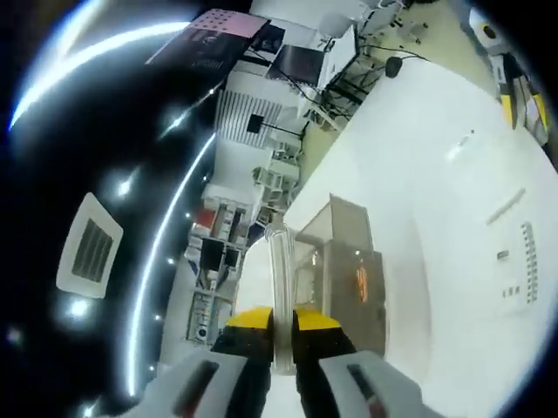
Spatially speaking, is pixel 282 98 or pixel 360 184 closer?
pixel 360 184

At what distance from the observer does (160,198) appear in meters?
3.02

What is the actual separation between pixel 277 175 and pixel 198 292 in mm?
3589

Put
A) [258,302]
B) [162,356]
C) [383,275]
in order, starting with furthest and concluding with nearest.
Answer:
[162,356] → [383,275] → [258,302]

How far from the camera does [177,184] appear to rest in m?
3.58

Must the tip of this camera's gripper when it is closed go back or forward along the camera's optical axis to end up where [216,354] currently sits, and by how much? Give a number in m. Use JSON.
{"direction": "back", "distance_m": 0.070}

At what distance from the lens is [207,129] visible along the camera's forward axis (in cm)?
404.8

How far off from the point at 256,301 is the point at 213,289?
187.36 inches

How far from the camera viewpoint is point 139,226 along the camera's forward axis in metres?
2.47

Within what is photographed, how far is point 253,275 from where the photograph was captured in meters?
0.33

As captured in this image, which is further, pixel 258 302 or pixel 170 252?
pixel 170 252

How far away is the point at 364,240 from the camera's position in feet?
0.66

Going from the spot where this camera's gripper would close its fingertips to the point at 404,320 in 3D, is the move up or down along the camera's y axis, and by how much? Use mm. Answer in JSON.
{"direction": "down", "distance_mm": 123}

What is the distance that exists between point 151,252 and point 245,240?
2.82m

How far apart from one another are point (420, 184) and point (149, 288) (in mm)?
4603

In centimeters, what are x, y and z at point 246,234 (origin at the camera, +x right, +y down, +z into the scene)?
(-107.4, 39.9, 534.2)

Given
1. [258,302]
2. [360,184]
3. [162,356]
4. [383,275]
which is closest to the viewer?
[258,302]

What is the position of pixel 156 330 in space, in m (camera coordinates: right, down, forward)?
(-3.286, 2.846, 3.299)

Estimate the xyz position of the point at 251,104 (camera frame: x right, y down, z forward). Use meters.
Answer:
(-0.800, -2.977, 3.981)

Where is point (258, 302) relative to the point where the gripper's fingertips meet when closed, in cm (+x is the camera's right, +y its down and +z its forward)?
(-3.7, 8.1, 15.0)

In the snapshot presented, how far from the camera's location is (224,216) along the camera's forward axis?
17.706ft

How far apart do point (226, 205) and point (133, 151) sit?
3.73m

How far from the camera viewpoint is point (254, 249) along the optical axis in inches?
14.49

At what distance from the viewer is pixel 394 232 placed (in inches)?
12.99

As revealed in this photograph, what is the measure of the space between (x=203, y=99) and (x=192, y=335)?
587.2 centimetres

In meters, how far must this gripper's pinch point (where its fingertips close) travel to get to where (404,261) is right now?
0.28
